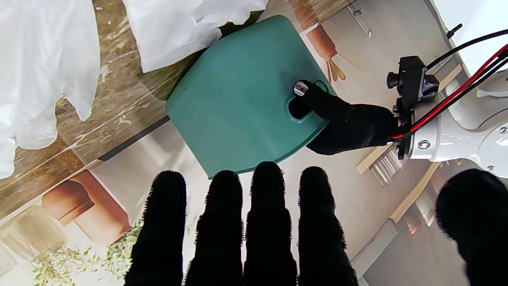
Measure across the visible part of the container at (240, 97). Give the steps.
Physical size ≈ 21.4 cm
Edges: (186, 142), (314, 59)
Apparent size = √((314 - 186)² + (142 - 59)²) = 153 px
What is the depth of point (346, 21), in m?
0.804
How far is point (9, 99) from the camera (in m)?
0.144
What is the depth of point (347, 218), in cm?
75.8
